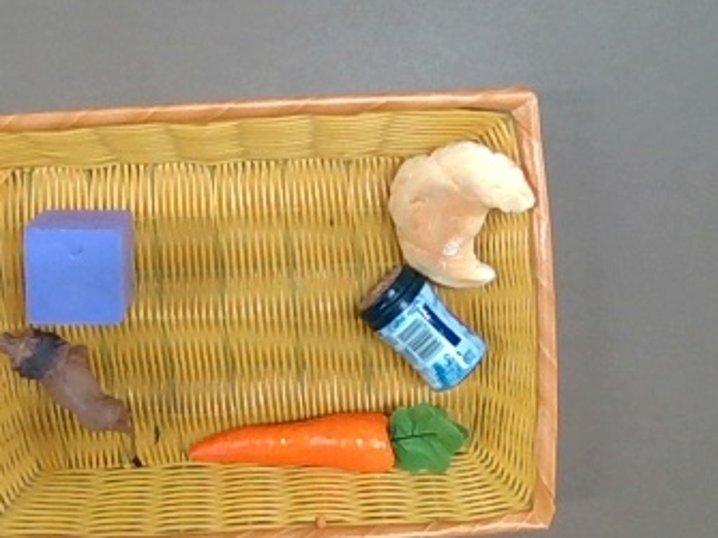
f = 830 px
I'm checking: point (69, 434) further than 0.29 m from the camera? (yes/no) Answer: Yes
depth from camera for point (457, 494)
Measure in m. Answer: About 0.564 m
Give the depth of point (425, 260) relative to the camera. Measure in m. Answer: About 0.533 m
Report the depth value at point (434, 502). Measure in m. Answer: About 0.558 m
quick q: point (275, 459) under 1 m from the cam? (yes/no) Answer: Yes
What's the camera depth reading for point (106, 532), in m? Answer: About 0.526 m
